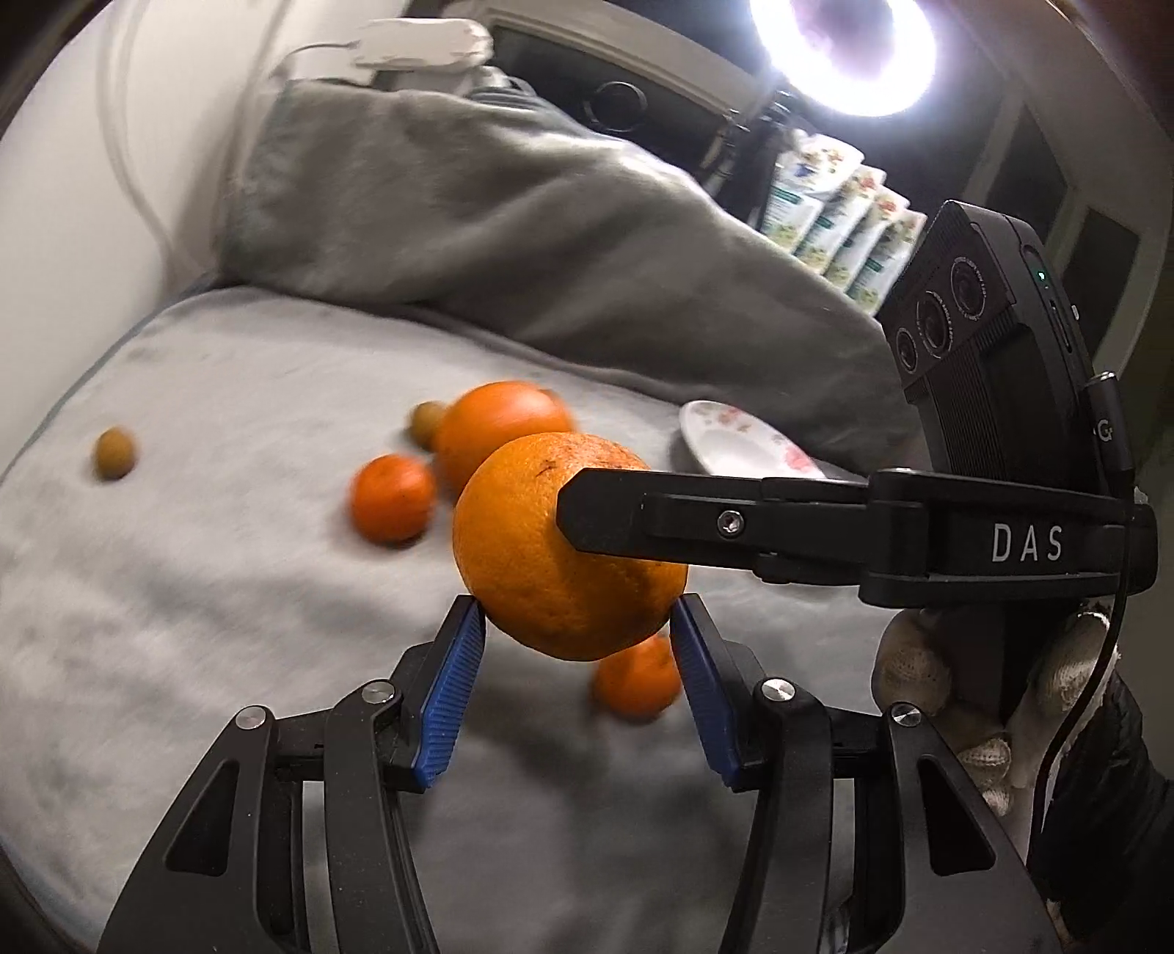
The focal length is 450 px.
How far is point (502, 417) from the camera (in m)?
0.21
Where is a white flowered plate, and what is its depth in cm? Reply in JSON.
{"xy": [742, 444], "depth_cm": 40.5}
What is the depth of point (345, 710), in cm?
6.8
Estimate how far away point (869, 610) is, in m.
0.31
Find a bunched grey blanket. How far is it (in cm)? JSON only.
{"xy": [478, 213], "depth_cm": 30.3}
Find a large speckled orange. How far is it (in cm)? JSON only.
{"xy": [560, 547], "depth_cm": 10.6}
